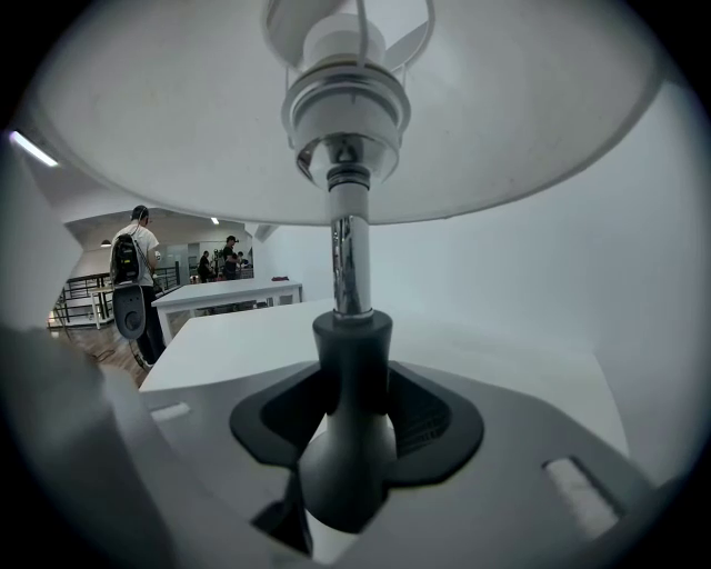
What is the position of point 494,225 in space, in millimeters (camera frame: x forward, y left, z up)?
(261, -262, 105)

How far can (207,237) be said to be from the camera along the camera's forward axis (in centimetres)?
306.4

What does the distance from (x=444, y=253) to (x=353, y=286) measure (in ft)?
1.158

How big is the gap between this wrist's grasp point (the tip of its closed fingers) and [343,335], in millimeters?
45

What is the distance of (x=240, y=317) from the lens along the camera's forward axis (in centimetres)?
44.8

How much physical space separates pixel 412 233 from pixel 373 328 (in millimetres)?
404

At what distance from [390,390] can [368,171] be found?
117 mm

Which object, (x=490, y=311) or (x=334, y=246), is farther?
(x=490, y=311)

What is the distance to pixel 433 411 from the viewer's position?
5.6cm

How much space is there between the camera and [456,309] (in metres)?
0.345

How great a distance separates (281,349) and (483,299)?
41.1cm

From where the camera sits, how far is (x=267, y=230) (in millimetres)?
2269

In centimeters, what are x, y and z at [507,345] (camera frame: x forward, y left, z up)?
(24.2, -28.0, -12.3)

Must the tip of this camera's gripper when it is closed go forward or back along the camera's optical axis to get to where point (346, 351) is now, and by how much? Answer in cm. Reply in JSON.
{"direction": "back", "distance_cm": 3.5}

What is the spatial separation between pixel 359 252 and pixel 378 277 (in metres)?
0.481

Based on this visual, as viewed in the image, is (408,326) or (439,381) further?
(408,326)

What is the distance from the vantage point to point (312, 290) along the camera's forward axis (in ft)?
3.385

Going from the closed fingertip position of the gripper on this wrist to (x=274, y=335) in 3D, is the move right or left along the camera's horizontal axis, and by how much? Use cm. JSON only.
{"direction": "left", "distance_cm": 18.3}

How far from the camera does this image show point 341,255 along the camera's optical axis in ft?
0.241

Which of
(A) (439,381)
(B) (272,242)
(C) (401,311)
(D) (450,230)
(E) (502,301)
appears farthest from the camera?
(B) (272,242)

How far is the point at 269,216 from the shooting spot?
0.116 metres

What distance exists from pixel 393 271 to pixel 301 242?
0.846m

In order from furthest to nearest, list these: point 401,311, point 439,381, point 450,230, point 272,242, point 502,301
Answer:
point 272,242
point 401,311
point 450,230
point 502,301
point 439,381

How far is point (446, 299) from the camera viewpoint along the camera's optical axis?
365 millimetres

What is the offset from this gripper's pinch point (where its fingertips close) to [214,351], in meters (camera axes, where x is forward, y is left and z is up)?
(0.145, 0.273, -0.087)

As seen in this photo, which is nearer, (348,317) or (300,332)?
(348,317)

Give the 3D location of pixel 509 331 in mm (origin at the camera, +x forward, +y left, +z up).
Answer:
(252, -292, -101)
